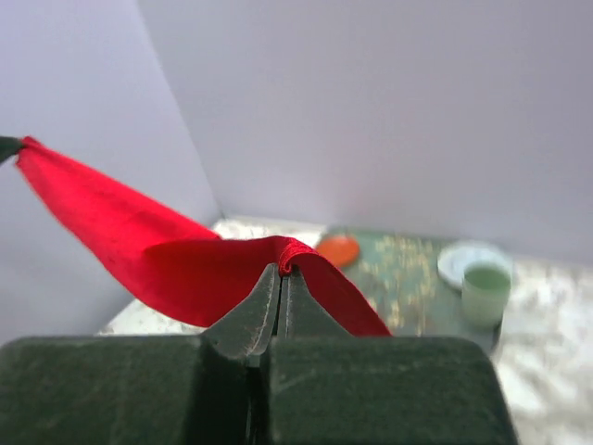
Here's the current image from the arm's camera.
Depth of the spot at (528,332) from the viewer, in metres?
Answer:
0.645m.
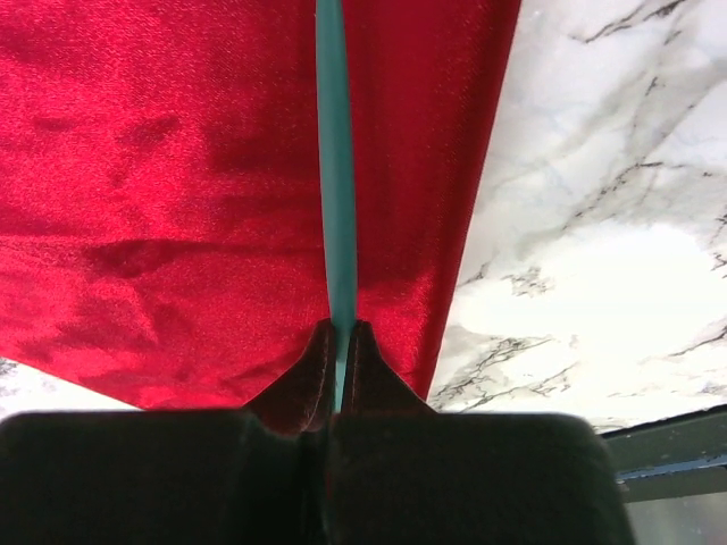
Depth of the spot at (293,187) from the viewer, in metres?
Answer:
0.126m.
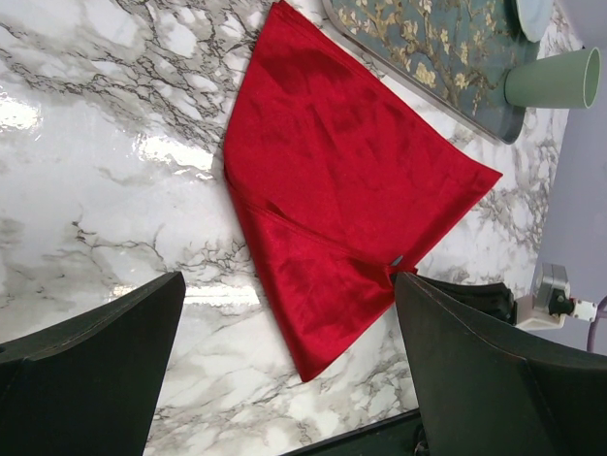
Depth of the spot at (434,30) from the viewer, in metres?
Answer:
0.441m.
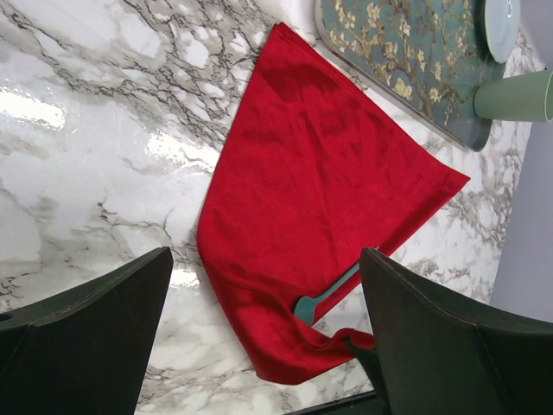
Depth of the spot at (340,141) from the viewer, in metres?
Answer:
0.400m.
